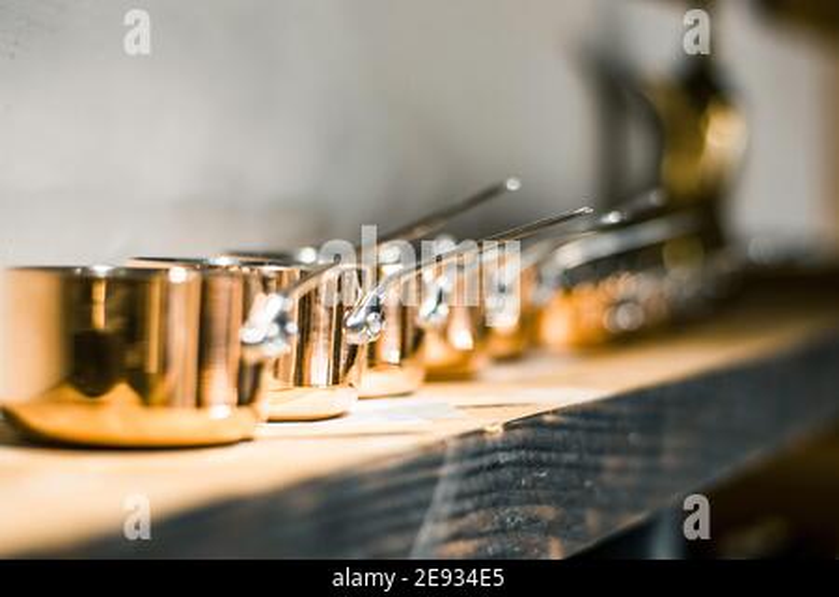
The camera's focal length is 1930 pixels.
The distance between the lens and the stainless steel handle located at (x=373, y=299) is eighty centimetres.
